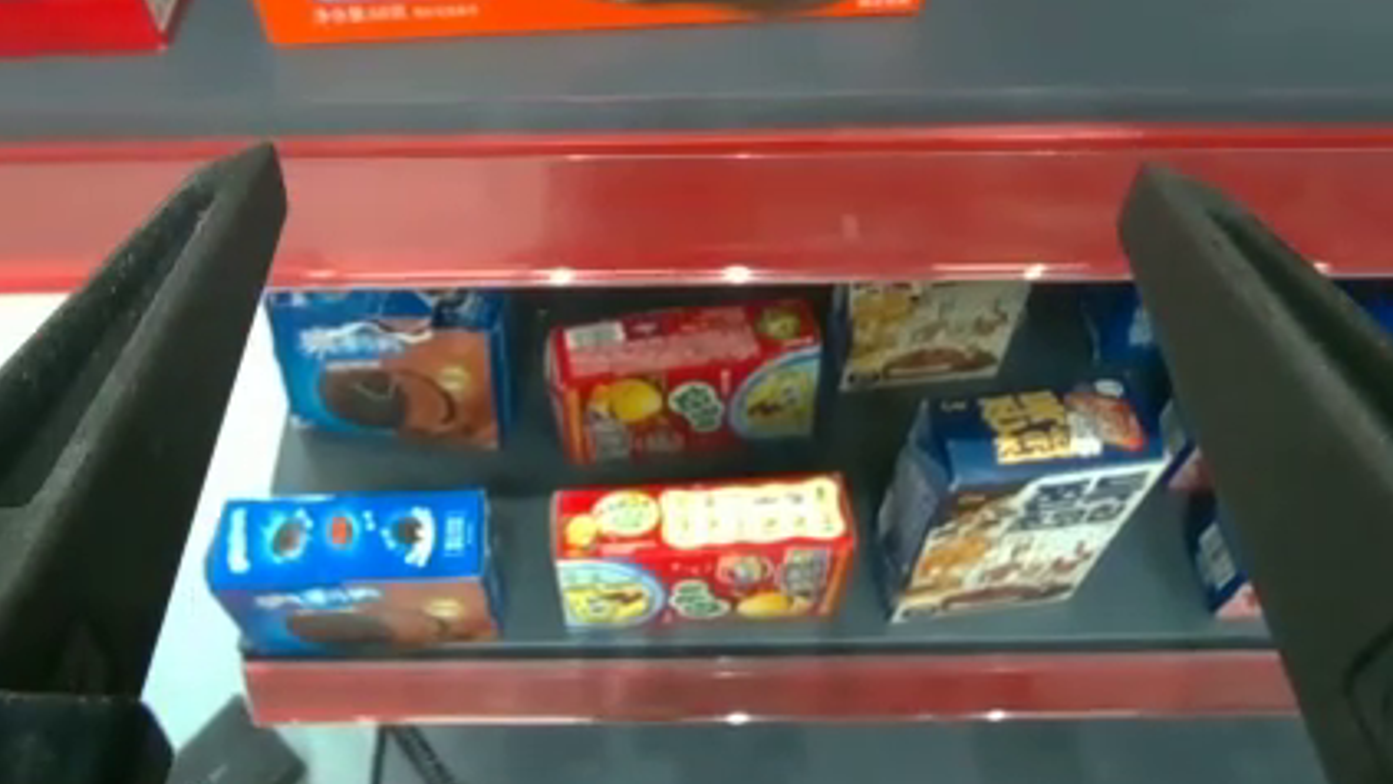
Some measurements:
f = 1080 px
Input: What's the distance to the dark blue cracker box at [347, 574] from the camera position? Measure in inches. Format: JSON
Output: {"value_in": 18.3}
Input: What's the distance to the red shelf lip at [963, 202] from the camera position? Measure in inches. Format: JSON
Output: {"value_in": 9.6}
